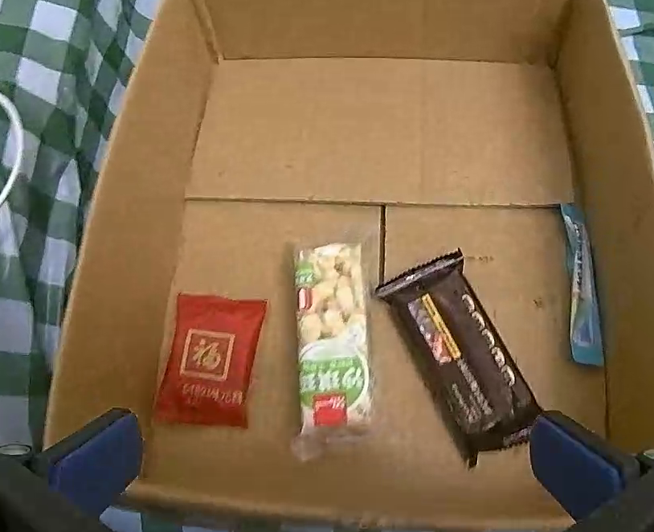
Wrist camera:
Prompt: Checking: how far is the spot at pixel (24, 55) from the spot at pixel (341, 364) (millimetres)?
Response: Looks like 294 millimetres.

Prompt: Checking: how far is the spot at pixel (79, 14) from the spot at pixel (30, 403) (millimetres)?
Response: Looks like 283 millimetres.

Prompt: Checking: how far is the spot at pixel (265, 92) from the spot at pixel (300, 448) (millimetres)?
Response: Looks like 258 millimetres.

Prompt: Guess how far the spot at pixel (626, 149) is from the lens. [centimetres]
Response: Its depth is about 28.9 centimetres.

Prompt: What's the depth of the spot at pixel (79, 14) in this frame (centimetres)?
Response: Maybe 39.8 centimetres.

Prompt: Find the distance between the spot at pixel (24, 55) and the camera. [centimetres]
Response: It's roughly 35.4 centimetres from the lens.

